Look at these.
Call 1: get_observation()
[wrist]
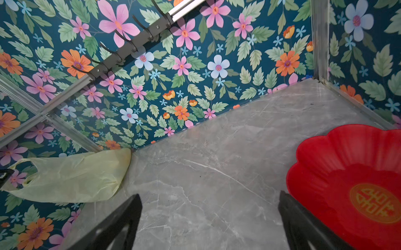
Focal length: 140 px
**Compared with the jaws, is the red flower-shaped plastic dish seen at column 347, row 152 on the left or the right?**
Right.

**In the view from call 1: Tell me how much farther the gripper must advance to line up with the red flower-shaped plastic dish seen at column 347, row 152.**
0.175 metres.

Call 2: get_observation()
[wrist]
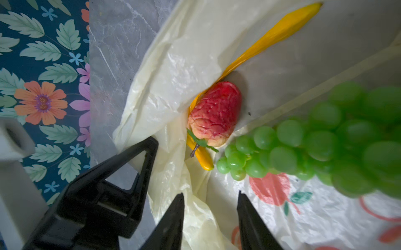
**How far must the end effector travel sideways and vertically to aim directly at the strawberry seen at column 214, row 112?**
Right: 0.007 metres, up: 0.034 metres.

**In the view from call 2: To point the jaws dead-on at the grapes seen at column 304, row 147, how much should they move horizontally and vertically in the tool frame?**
Right: 0.065 metres, up: 0.031 metres.

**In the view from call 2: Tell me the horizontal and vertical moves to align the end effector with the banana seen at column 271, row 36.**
Right: 0.057 metres, up: 0.096 metres.

